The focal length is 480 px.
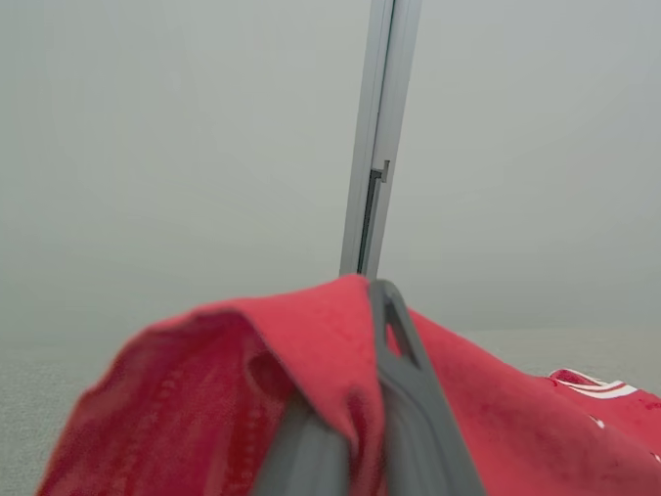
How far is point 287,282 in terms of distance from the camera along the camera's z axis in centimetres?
76.3

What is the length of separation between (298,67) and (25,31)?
32.0 centimetres

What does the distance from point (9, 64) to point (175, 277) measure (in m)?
0.33

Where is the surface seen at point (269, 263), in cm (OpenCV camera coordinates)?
(-9.3, 2.4, 74.7)

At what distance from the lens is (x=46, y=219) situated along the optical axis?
662 millimetres

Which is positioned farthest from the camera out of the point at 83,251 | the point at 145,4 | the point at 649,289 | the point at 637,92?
the point at 649,289

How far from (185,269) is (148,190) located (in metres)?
0.12

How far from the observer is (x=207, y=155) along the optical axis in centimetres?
67.6

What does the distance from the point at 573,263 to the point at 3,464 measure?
0.86 metres

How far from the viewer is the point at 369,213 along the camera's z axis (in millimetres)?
765

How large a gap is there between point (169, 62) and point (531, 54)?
52.1 centimetres

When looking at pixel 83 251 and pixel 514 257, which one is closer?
pixel 83 251

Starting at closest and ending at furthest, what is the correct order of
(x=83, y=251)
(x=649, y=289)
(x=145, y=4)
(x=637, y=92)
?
(x=145, y=4)
(x=83, y=251)
(x=637, y=92)
(x=649, y=289)

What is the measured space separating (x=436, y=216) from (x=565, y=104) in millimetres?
278

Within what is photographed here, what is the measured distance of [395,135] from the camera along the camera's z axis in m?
0.72

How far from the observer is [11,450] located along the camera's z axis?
304 millimetres

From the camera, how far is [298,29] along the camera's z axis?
0.65m

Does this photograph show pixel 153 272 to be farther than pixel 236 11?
Yes

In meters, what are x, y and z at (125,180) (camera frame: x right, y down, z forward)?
(-0.271, -0.090, 0.665)

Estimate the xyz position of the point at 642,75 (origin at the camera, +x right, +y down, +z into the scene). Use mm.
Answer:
(523, -291, 758)

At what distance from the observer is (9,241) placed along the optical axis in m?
0.66

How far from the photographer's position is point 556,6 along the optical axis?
698 millimetres

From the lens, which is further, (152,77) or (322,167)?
(322,167)
